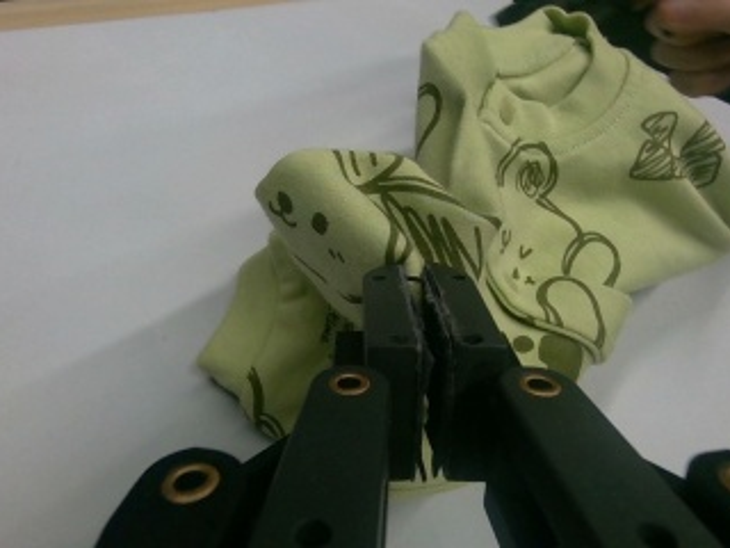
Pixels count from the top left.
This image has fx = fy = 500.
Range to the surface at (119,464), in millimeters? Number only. 148
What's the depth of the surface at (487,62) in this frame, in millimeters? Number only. 201
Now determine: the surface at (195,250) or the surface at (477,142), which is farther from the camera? surface at (195,250)
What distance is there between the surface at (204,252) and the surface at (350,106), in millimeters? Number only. 161
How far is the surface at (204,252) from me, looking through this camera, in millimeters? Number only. 213
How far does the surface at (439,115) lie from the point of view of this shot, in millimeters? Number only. 188
